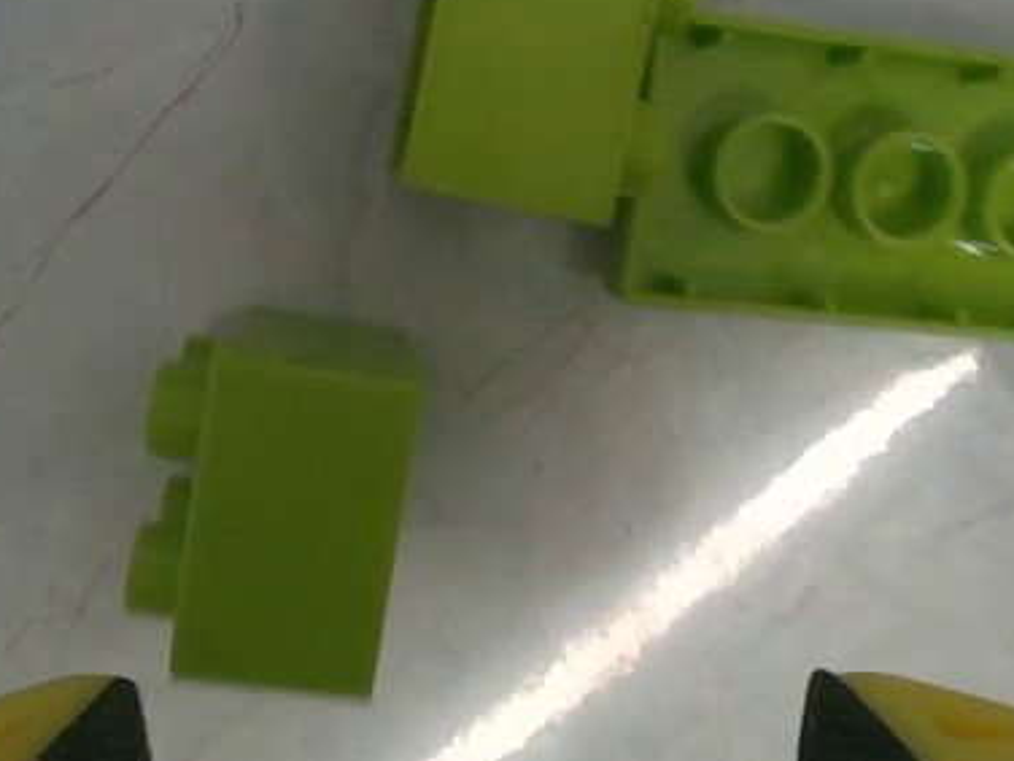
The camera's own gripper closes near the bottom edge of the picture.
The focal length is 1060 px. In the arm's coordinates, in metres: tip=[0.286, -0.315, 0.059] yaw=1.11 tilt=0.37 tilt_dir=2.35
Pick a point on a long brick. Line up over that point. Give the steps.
Long brick: at (899, 198)
Spot straight below the gripper: (432, 581)
Offset right in the picture ≈ 0.053 m
Offset up in the picture ≈ 0.046 m
Picture right, in the arm's axes = (cos(yaw), sin(yaw)) = (cos(1.11), sin(1.11)) = (0.445, 0.896)
Picture up, in the arm's axes = (-sin(yaw), cos(yaw)) = (-0.896, 0.445)
Move = offset right · picture right + offset up · picture up = 0.053 · (0.445, 0.896) + 0.046 · (-0.896, 0.445) = (-0.018, 0.068) m
New position = tip + move = (0.286, -0.315) + (-0.018, 0.068) = (0.268, -0.247) m
Distance to move = √((-0.018)² + 0.068²) = 0.070 m
Lined up already (within 0.02 m)? 0.070 ≥ 0.02, so no
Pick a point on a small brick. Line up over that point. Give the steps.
Small brick: at (292, 522)
Spot straight below the gripper: (432, 581)
Offset right in the picture ≈ -0.016 m
Offset up in the picture ≈ 0.018 m
Picture right, in the arm's axes = (cos(yaw), sin(yaw)) = (cos(1.11), sin(1.11)) = (0.445, 0.896)
Picture up, in the arm's axes = (-sin(yaw), cos(yaw)) = (-0.896, 0.445)
Move = offset right · picture right + offset up · picture up = -0.016 · (0.445, 0.896) + 0.018 · (-0.896, 0.445) = (-0.023, -0.006) m
New position = tip + move = (0.286, -0.315) + (-0.023, -0.006) = (0.263, -0.321) m
Distance to move = √((-0.023)² + (-0.006)²) = 0.024 m
Lined up already (within 0.02 m)? 0.024 ≥ 0.02, so no
